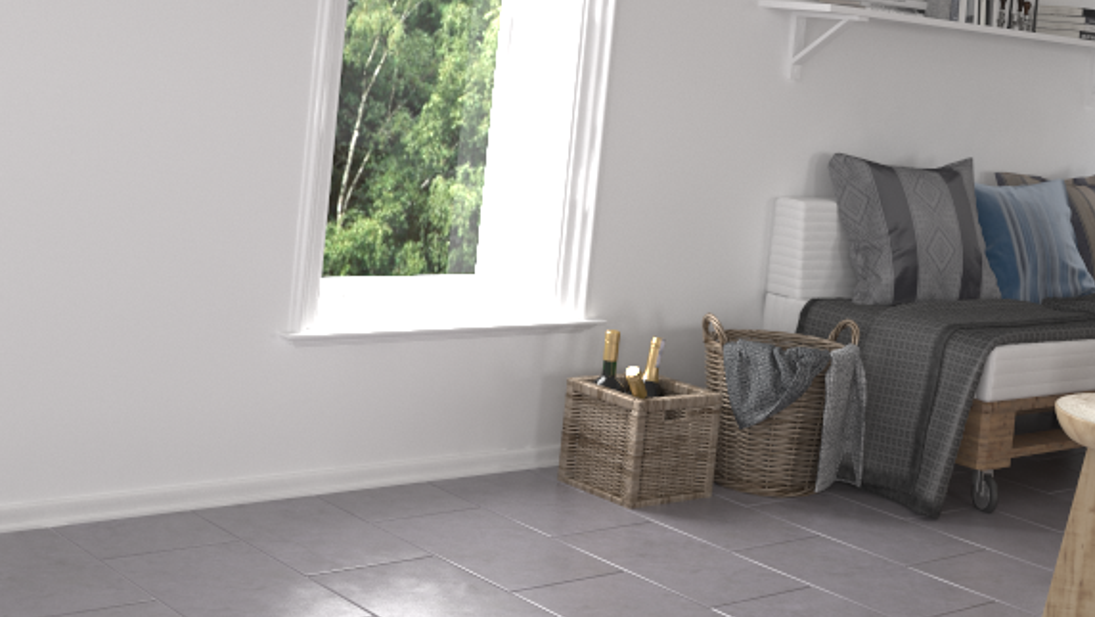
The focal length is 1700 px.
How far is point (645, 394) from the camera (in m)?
4.095
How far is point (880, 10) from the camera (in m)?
4.897
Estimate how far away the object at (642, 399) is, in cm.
427.9
